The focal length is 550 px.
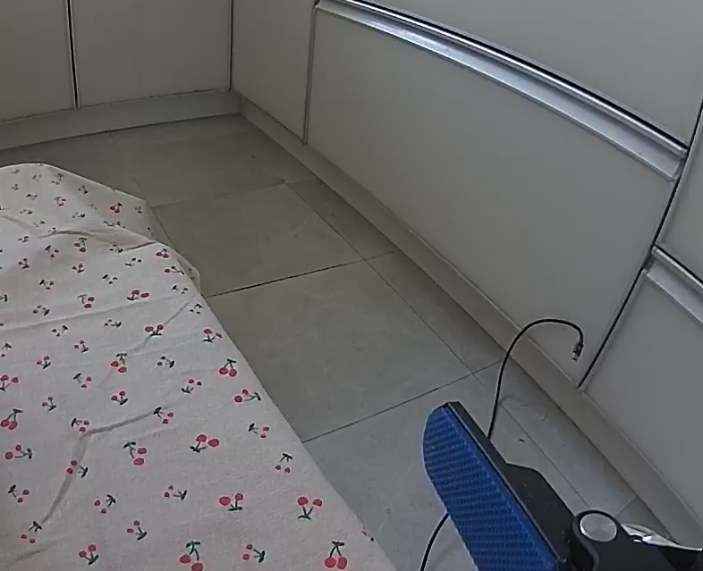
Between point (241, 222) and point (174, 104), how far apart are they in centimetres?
50.3

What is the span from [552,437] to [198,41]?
114.7 centimetres

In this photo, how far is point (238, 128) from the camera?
134.6 centimetres

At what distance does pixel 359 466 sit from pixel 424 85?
0.533 metres

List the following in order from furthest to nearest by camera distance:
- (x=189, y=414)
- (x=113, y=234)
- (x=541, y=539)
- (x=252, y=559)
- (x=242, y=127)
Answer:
(x=242, y=127), (x=113, y=234), (x=189, y=414), (x=252, y=559), (x=541, y=539)

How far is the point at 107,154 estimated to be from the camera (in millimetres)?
1161

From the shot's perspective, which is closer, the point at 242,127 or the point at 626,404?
the point at 626,404

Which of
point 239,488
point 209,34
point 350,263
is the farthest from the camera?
point 209,34

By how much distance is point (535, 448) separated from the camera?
69.4 centimetres

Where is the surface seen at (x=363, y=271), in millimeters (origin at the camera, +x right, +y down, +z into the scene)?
(21, -24, 940)

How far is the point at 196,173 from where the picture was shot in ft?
3.714

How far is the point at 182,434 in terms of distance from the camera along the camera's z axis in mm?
318

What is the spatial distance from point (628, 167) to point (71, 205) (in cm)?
58.1

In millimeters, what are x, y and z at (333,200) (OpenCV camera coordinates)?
(-35, -172, 1116)

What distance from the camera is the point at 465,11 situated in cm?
66.4

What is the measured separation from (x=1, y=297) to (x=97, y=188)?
0.234 metres

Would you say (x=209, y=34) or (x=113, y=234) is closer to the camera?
(x=113, y=234)

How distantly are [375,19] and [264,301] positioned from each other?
0.486 metres

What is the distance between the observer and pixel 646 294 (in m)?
0.553

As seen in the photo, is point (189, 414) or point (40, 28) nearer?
point (189, 414)

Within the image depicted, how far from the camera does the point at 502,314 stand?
79.0cm

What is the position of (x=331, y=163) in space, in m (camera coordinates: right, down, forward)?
(-0.035, -0.240, 1.073)

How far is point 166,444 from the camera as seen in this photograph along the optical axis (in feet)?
1.020
